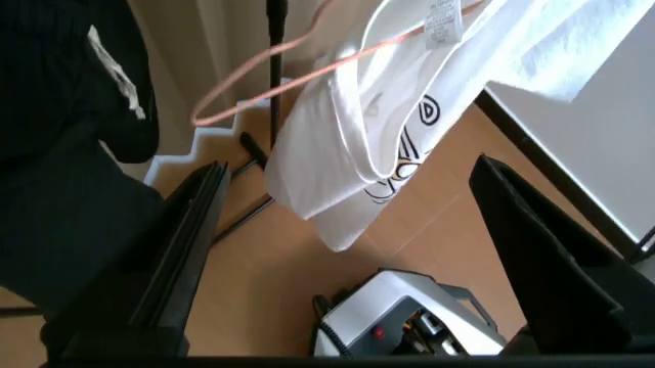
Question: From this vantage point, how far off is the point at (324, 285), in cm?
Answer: Depth: 120.3 cm.

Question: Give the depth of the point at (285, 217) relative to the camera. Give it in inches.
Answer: Estimated at 50.1 in.

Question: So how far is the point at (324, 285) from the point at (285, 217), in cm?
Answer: Somewhere around 29.4 cm.

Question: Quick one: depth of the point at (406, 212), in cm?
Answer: It's about 132.9 cm away.

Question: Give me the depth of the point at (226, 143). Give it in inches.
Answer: It's roughly 52.0 in from the lens.

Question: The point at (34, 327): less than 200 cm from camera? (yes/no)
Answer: Yes

